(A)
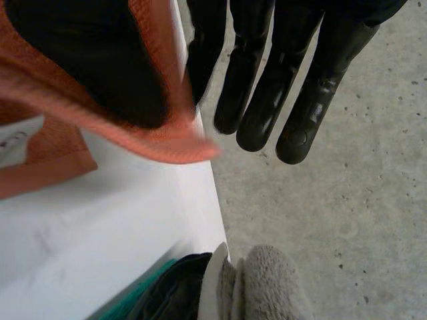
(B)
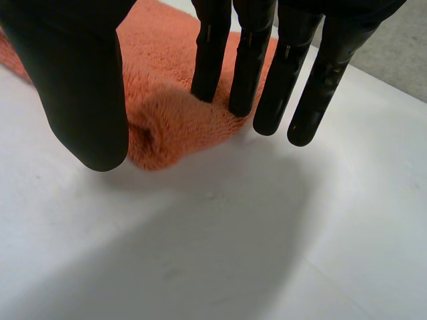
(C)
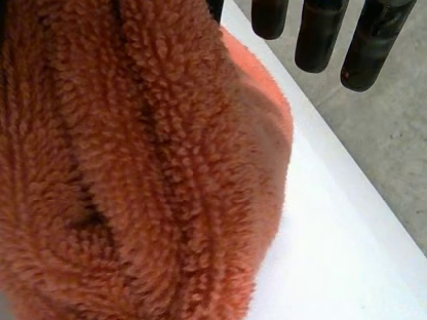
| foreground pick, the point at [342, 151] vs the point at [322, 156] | The point at [322, 156]. |
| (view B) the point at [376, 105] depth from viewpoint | 34.7cm. |
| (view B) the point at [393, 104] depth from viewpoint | 38.8cm. |
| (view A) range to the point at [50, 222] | 16.7cm. |
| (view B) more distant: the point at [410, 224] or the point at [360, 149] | The point at [360, 149]. |
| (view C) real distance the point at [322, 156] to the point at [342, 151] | 11.6cm. |
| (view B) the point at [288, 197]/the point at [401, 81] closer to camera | The point at [288, 197]. |
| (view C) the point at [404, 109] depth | 54.7cm. |
